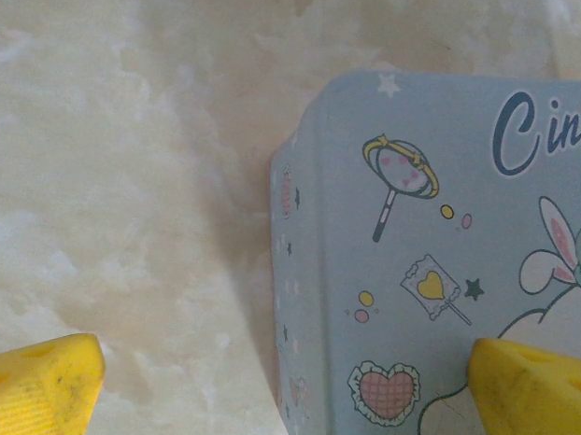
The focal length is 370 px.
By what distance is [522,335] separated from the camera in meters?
0.100

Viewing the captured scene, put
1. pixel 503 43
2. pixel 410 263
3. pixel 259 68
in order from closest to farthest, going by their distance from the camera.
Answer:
1. pixel 410 263
2. pixel 259 68
3. pixel 503 43

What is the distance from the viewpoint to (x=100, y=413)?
140 millimetres

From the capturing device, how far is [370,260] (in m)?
0.089

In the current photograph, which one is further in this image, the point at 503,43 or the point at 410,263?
the point at 503,43

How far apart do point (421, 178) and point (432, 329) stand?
38 millimetres

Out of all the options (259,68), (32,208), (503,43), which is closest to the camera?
(32,208)

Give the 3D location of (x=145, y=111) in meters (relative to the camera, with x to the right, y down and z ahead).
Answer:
(-0.059, -0.043, 0.149)

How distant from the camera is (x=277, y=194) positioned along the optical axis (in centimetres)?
14.0

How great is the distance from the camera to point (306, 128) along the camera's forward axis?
0.095 metres

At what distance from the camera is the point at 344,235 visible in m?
0.087

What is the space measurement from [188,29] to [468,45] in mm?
138

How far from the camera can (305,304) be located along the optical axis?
0.101 meters

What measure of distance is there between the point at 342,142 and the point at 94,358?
0.266 feet

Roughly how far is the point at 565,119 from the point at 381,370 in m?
0.087

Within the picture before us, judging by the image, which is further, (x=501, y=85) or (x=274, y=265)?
(x=274, y=265)

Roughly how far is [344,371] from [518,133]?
0.079 m

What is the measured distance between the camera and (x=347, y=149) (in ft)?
0.291

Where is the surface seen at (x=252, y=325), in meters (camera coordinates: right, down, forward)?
(-0.016, 0.046, 0.156)

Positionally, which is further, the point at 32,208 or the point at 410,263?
the point at 32,208

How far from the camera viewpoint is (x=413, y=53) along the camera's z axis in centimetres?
18.0

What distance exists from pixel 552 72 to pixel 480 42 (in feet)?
0.153

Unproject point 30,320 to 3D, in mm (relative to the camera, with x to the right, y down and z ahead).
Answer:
(-99, 39, 136)
